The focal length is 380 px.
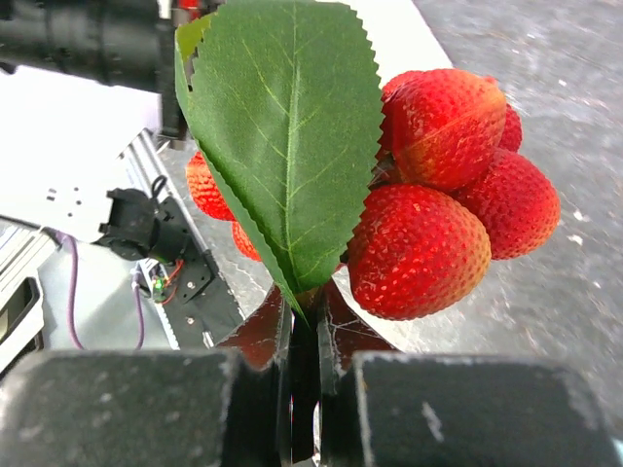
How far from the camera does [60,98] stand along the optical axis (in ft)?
2.14

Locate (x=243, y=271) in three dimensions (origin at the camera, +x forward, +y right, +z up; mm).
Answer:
(545, -97, -53)

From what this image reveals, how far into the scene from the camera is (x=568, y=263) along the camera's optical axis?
1.196 ft

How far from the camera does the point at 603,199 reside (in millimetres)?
367

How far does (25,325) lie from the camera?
0.74 m

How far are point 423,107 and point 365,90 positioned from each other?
27mm

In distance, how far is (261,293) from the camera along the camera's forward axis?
52.0cm

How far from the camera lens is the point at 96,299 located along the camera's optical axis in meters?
0.68

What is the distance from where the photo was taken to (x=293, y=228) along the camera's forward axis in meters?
0.08

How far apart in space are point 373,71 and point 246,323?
65mm

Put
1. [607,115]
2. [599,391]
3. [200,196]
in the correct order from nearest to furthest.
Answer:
[200,196] → [599,391] → [607,115]

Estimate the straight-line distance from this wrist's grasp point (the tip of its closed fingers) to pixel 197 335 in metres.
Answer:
0.45

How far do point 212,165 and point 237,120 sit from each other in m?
0.01

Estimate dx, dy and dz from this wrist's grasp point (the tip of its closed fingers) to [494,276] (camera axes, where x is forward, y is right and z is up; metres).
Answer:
(0.242, 0.191, -0.027)

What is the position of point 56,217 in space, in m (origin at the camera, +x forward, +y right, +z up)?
(0.438, -0.296, 0.020)

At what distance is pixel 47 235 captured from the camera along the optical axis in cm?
82.4

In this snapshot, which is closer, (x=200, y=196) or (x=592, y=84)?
(x=200, y=196)

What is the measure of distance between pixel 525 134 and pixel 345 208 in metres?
0.42

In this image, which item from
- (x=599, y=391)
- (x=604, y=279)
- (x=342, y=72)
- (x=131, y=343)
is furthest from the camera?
(x=131, y=343)

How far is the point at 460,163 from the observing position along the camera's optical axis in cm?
10.1

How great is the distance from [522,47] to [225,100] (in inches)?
19.89

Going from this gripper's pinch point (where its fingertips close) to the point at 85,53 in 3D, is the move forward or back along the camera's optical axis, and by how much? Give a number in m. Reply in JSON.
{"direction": "forward", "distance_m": 0.055}

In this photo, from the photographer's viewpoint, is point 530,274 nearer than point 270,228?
No

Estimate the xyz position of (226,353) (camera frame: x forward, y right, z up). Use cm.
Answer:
(3.4, -0.8, -1.1)

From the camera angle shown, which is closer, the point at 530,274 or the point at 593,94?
the point at 530,274

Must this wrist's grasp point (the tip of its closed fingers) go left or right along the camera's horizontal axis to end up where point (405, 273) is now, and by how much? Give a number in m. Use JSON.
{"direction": "right", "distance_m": 0.024}

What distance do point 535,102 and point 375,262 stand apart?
0.44 metres
